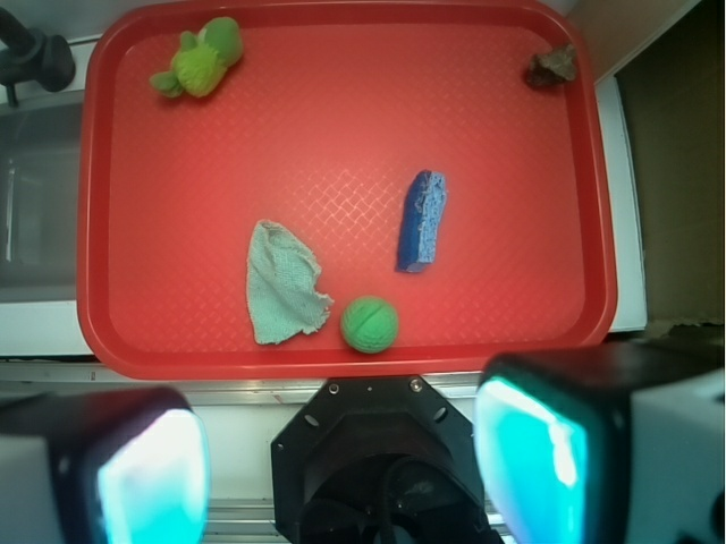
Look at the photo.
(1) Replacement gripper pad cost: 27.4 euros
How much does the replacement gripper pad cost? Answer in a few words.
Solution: 27.4 euros
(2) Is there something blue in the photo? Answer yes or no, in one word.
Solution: Yes
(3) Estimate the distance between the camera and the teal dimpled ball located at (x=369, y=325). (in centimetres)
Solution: 25.2cm, roughly.
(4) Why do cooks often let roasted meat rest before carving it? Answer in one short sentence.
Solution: Resting helps the meat keep more of its juices when it is cut.
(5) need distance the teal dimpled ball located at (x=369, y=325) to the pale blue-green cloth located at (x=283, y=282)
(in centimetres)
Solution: Close to 6.4cm.
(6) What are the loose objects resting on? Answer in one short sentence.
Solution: They are resting on a red tray with a textured surface and a raised rim.
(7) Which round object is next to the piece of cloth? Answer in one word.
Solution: Ball
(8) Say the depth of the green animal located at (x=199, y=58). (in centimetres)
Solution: Roughly 25.8cm from the viewpoint.
